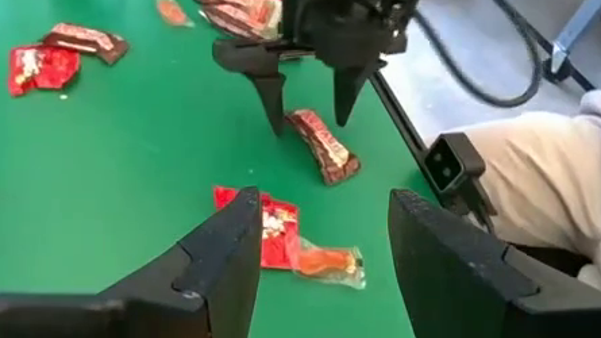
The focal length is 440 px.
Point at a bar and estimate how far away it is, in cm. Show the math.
Pixel: (324, 145)
Edge pixels: (304, 110), (346, 179)
Span in pixels = √((346 − 304)² + (179 − 110)²) = 81 px
Actual span ≈ 8.2 cm
Depth = focal length × actual span ÷ span in pixels = 440 × 8.2 ÷ 81 = 44.5 cm
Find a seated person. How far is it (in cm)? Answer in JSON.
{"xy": [592, 199], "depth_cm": 63.9}
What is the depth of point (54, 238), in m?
0.348
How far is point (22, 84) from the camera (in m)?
0.441
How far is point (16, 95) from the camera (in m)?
0.438
